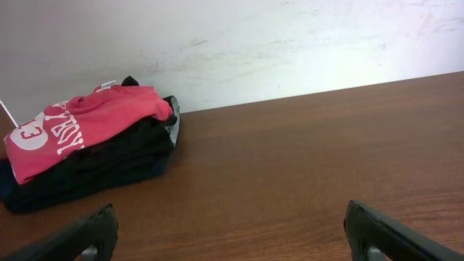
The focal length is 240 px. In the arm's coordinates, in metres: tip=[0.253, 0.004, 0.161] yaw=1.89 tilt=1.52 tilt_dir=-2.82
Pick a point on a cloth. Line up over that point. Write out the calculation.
Cloth: pixel (77, 122)
Spot straight below the gripper: below the picture
Gap right in the picture: about -0.260 m
Gap up in the picture: about 0.270 m
Picture right, in the arm's axes = (cos(yaw), sin(yaw)) = (cos(1.89), sin(1.89)) = (-0.314, 0.949)
Picture up, in the arm's axes = (-sin(yaw), cos(yaw)) = (-0.949, -0.314)
Move = gap right * picture right + gap up * picture up = -0.260 * (-0.314, 0.949) + 0.270 * (-0.949, -0.314) = (-0.175, -0.332) m
Goal = tip + move = (0.253, 0.004) + (-0.175, -0.332) = (0.078, -0.328) m
Length of the move = sqrt((-0.175)^2 + (-0.332)^2) = 0.375 m
Lined up to begin with (within 0.02 m)? 0.375 >= 0.02, so no
